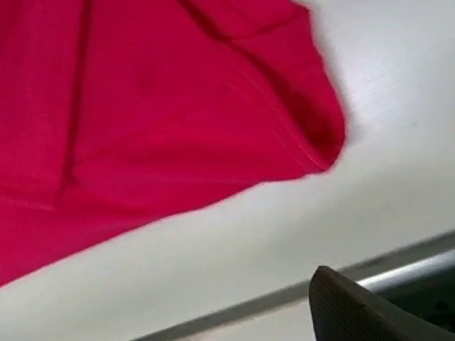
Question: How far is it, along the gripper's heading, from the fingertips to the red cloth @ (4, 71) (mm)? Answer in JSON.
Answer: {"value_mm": 163}

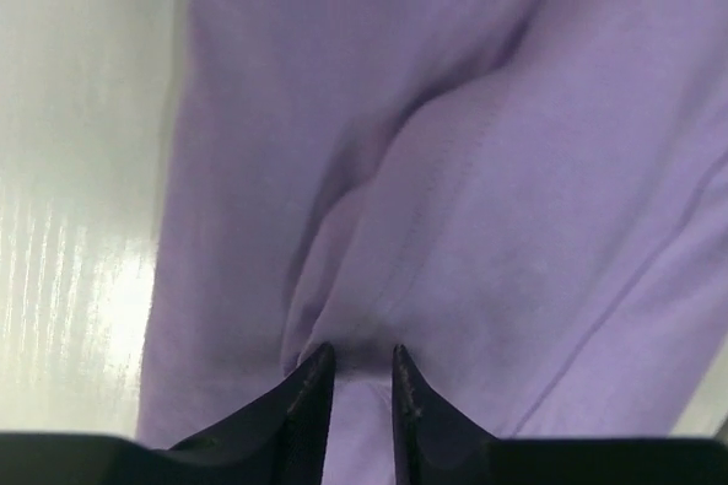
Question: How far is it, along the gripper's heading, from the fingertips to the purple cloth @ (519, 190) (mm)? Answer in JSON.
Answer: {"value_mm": 40}

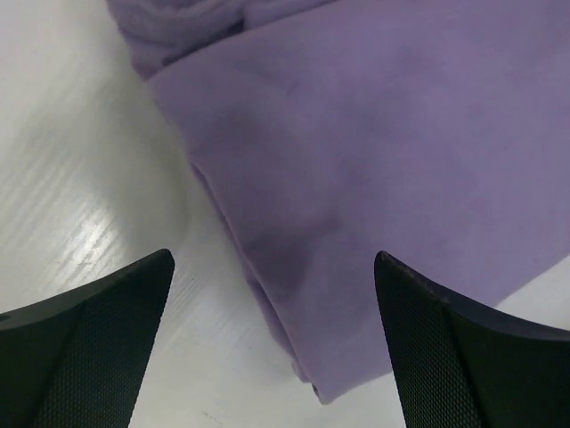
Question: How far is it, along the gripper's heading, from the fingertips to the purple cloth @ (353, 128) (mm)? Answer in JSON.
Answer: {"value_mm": 52}

